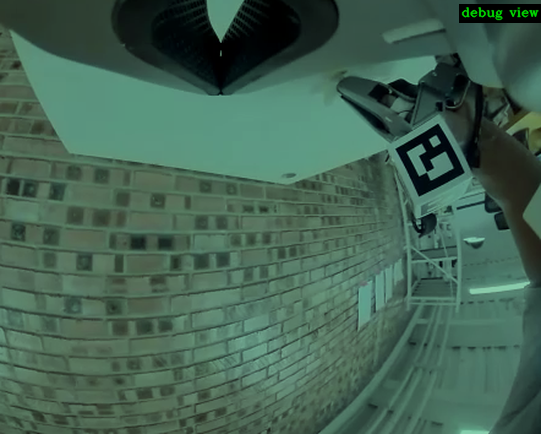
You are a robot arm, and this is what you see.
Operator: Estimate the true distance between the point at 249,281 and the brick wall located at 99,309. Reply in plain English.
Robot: The actual distance between the point at 249,281 and the brick wall located at 99,309 is close to 46.9 centimetres.
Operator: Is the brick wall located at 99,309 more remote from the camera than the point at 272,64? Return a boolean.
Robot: True
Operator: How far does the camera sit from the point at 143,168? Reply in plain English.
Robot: Relative to the camera, the point at 143,168 sits at a depth of 43.5 centimetres.
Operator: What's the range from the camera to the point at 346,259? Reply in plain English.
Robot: In this image, the depth of the point at 346,259 is roughly 111.2 centimetres.
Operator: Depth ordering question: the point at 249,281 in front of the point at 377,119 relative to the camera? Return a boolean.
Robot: False
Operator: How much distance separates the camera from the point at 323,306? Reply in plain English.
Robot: The photo places the point at 323,306 at a depth of 92.5 centimetres.
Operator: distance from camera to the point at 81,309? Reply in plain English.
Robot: The depth of the point at 81,309 is 30.1 centimetres.
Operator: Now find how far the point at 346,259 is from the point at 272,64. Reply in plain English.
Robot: Measured in 3D, the distance from the point at 272,64 to the point at 346,259 is 118.2 centimetres.
